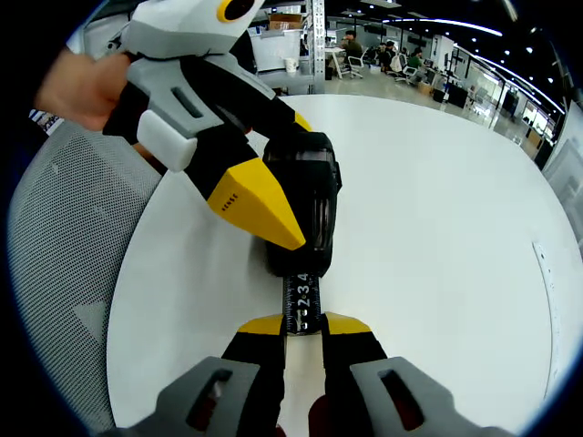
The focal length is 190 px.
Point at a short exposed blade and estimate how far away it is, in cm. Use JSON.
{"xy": [301, 295], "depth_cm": 10.9}
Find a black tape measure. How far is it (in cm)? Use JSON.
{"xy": [305, 205], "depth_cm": 9.8}
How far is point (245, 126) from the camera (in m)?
0.13
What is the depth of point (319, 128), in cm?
27.6
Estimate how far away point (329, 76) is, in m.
3.45
